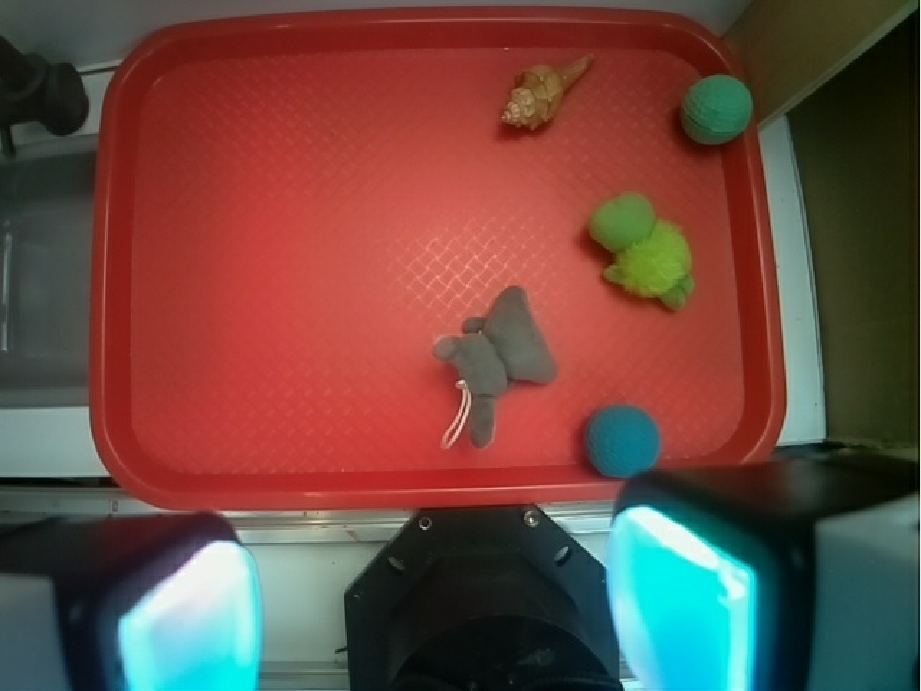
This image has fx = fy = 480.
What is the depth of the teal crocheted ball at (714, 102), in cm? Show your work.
Real span ~ 3.9 cm
Endpoints: (706, 78), (727, 141)
Span in pixels = sqrt((727 - 706)**2 + (141 - 78)**2) = 66 px
Depth = focal length * real span / span in pixels = 480 * 3.9 / 66 = 28.4 cm
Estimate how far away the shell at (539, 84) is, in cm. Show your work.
Real span ~ 2.8 cm
Endpoints: (523, 73), (562, 100)
Span in pixels = sqrt((562 - 523)**2 + (100 - 73)**2) = 47 px
Depth = focal length * real span / span in pixels = 480 * 2.8 / 47 = 28.6 cm
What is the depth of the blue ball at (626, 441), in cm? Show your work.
Real span ~ 4.2 cm
Endpoints: (586, 441), (661, 441)
Span in pixels = 661 - 586 = 75 px
Depth = focal length * real span / span in pixels = 480 * 4.2 / 75 = 26.9 cm
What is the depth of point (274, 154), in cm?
29.0
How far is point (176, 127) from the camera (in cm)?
29.1
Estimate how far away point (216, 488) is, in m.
0.268
